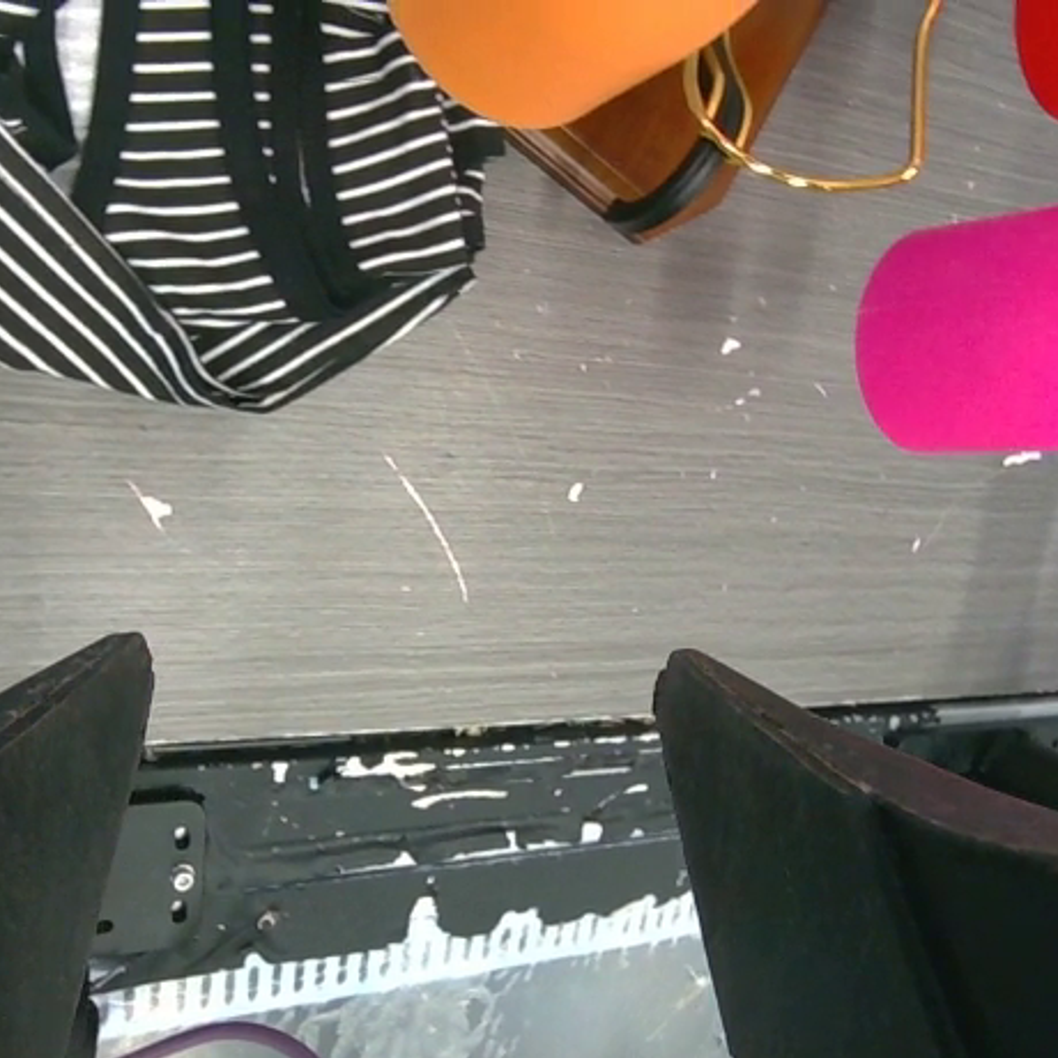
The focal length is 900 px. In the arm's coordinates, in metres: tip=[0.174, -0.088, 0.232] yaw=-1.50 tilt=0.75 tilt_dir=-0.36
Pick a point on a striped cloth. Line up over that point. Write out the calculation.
Striped cloth: pixel (267, 212)
Where the gripper would land: (198, 482)
Gap right in the picture ≈ 0.024 m
Gap up in the picture ≈ 0.100 m
Picture right, in the arm's axes = (cos(yaw), sin(yaw)) = (cos(-1.50), sin(-1.50)) = (0.071, -0.997)
Picture up, in the arm's axes = (-sin(yaw), cos(yaw)) = (0.997, 0.071)
Move = gap right * picture right + gap up * picture up = 0.024 * (0.071, -0.997) + 0.100 * (0.997, 0.071) = (0.101, -0.017) m
New position = tip + move = (0.174, -0.088) + (0.101, -0.017) = (0.275, -0.105) m
Distance to move = sqrt(0.101^2 + (-0.017)^2) = 0.102 m
Already lined up (within 0.02 m)? 0.102 >= 0.02, so no
